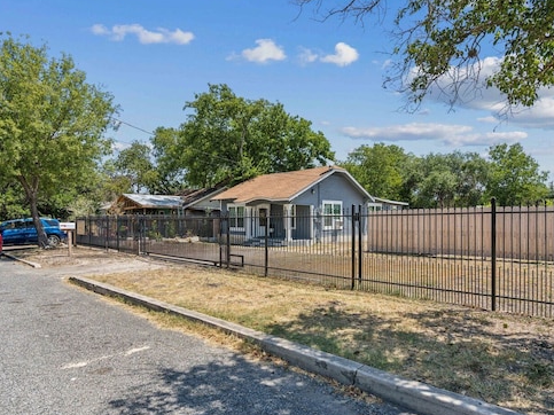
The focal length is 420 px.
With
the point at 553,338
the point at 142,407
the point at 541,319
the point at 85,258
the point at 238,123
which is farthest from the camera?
the point at 238,123

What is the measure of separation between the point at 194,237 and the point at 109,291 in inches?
179

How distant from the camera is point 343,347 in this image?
4988 millimetres

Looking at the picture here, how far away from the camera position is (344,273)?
31.9ft

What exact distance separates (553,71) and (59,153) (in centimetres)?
1802

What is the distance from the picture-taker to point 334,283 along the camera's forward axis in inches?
371

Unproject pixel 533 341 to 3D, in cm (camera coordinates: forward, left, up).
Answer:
(507, -319, -166)

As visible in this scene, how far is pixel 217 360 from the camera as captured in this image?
16.7 feet

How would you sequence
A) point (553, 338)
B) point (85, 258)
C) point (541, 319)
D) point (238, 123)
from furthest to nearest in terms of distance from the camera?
point (238, 123) > point (85, 258) > point (541, 319) > point (553, 338)

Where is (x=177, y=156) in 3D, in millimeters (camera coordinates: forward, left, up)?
(40371, 9280, 4802)

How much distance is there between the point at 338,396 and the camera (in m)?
4.03

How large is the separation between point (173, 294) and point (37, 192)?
16.5m

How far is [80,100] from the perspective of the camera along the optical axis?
19.2m

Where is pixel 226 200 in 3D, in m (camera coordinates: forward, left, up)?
(28.75, 3.34, 0.51)

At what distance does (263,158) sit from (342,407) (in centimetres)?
3213

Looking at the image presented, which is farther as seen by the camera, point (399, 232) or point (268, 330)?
point (399, 232)

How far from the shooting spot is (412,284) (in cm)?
817

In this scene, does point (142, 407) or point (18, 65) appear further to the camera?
point (18, 65)

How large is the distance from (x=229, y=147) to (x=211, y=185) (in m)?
3.74

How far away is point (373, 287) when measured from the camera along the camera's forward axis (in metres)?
8.78

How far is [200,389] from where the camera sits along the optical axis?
14.0ft

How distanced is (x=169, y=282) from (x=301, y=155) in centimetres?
2760

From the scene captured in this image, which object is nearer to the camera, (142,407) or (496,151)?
(142,407)
